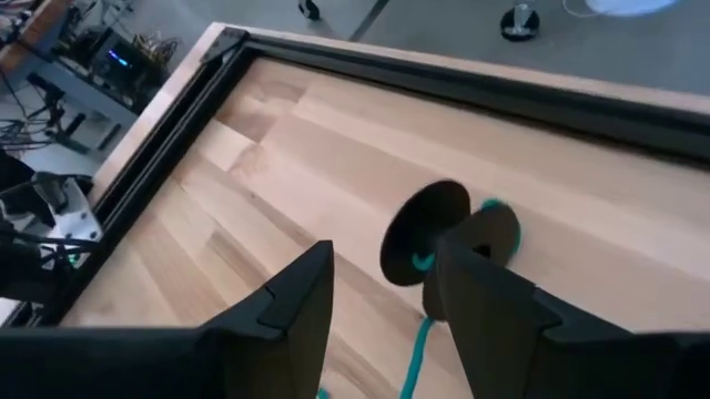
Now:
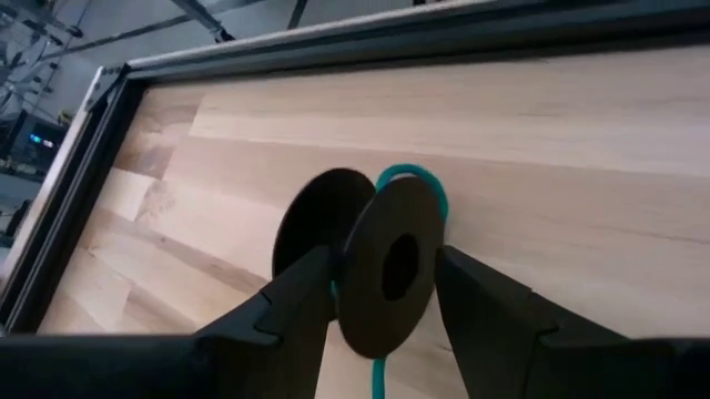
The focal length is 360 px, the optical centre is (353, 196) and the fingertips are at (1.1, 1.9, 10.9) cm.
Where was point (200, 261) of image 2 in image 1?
[284, 223]
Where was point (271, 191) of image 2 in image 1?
[361, 186]
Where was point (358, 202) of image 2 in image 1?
[456, 213]
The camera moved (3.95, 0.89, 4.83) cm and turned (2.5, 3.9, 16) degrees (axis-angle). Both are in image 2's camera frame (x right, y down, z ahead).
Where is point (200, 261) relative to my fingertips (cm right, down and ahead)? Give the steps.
Same point in image 1: (284, 223)
Lens distortion: small
Without the rotation = (284, 223) rotated by (-2.5, -3.9, -16) degrees = (271, 261)
Shift in x = 271 - 200 = 71 px
Pixels from centre = 271 - 353 = -82 px
Depth = (focal length · move right - pixels from centre · move ahead) / shift = (360 · 3.95 - (-82) · 4.83) / 71 = (1422 - (-396.06)) / 71 = 1818.06 / 71 = 25.6 cm
Right of the camera = (x - centre x) · depth / focal length = (200 - 353) · 25.6 / 360 = -10.9 cm
Down from the camera = (y - centre y) · depth / focal length = (261 - 196) · 25.6 / 360 = 4.6 cm
Offset = (right, down, depth) - fingertips = (-10.9, 4.6, 25.6) - (1.1, 1.9, 10.9) = (-12.0, 2.7, 14.7) cm
Between the fingers? no
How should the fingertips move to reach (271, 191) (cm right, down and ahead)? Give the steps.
Same point in image 1: (361, 186)
Lens distortion: small
Without the rotation = (361, 186) rotated by (-2.5, -3.9, -16) degrees = (336, 203)
Shift in x = 336 - 271 = 65 px
Pixels from centre = 336 - 353 = -17 px
Depth = (focal length · move right - pixels from centre · move ahead) / shift = (360 · 3.95 - (-17) · 4.83) / 65 = (1422 - (-82.11)) / 65 = 1504.11 / 65 = 23.1 cm
Right of the camera = (x - centre x) · depth / focal length = (271 - 353) · 23.1 / 360 = -5.3 cm
Down from the camera = (y - centre y) · depth / focal length = (191 - 196) · 23.1 / 360 = -0.3 cm
Offset = (right, down, depth) - fingertips = (-5.3, -0.3, 23.1) - (1.1, 1.9, 10.9) = (-6.4, -2.2, 12.2) cm
Between the fingers? no
